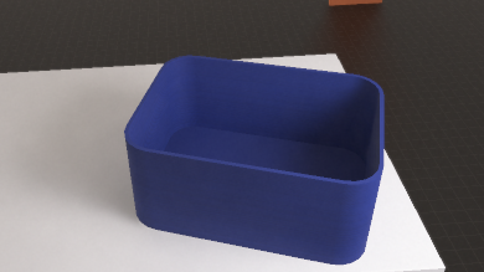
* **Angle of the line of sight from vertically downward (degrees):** 50
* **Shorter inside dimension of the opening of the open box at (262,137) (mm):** 220
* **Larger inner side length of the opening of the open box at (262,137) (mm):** 315
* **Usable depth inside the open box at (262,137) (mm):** 139
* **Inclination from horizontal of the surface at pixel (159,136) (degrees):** 90
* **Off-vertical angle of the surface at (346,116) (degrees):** 0
